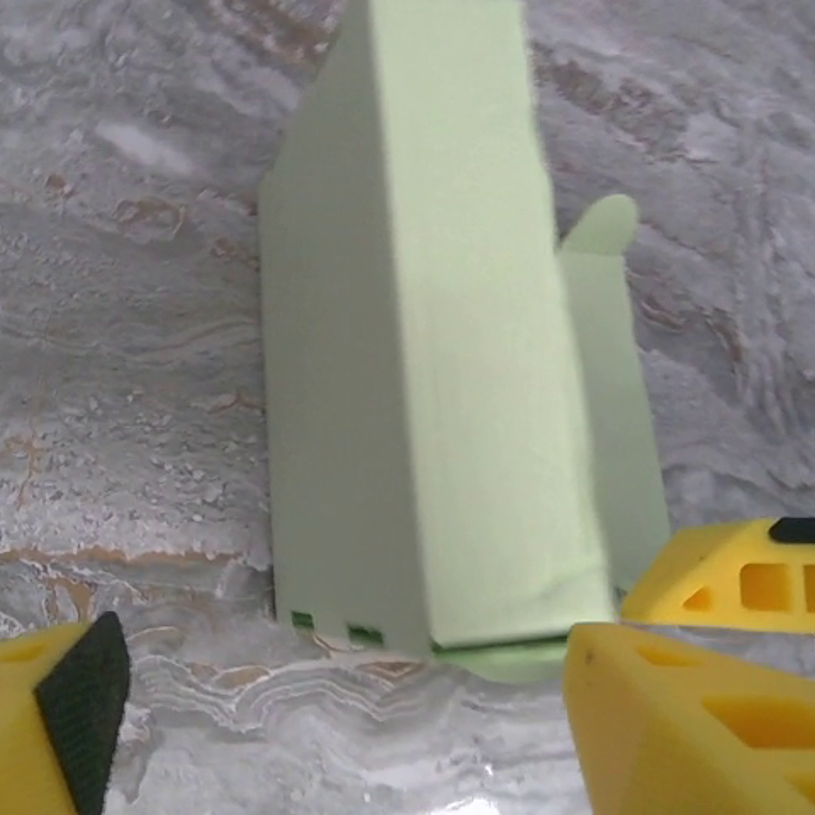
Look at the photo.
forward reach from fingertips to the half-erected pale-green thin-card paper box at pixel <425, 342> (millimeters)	53
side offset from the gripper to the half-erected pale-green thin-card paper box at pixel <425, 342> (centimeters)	right: 1.6
